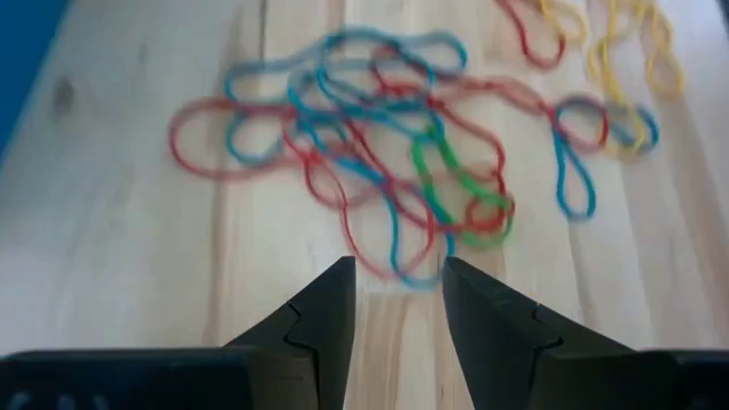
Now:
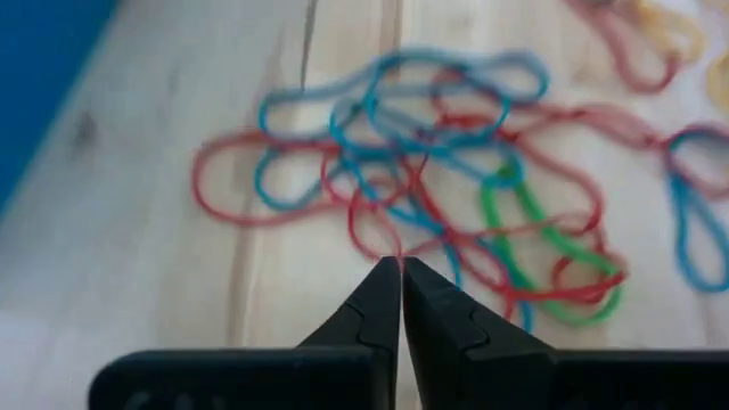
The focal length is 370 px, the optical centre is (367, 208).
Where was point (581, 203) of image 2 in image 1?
[488, 156]
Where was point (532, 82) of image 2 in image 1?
[453, 58]
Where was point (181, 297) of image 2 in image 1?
[170, 237]
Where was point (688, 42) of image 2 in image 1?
[575, 28]
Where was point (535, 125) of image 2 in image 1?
[456, 94]
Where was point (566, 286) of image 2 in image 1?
[476, 220]
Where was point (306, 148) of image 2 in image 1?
[268, 112]
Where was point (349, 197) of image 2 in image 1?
[306, 153]
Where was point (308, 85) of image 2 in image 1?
[267, 59]
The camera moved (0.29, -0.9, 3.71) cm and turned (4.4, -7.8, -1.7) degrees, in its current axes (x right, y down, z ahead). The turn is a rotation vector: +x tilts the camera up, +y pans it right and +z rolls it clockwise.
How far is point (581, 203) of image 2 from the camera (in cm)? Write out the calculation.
In image 1: (488, 156)
Lens distortion: small
With the camera's turn undone = (488, 156) rotated by (-4.4, 7.8, 1.7) degrees = (547, 187)
Shift in x = 547 - 581 = -34 px
Pixels from centre = 547 - 367 = 180 px
Depth = (focal length * move right - pixels from centre * move ahead) / shift = (370 * 0.29 - 180 * 3.71) / (-34) = (107.3 - 667.8) / (-34) = -560.5 / (-34) = 16.5 cm
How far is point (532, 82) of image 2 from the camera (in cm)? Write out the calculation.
In image 1: (453, 58)
Lens distortion: small
With the camera's turn undone = (453, 58) rotated by (-4.4, 7.8, 1.7) degrees = (509, 88)
Shift in x = 509 - 532 = -23 px
Pixels from centre = 509 - 367 = 142 px
Depth = (focal length * move right - pixels from centre * move ahead) / shift = (370 * 0.29 - 142 * 3.71) / (-23) = (107.3 - 526.82) / (-23) = -419.52 / (-23) = 18.2 cm
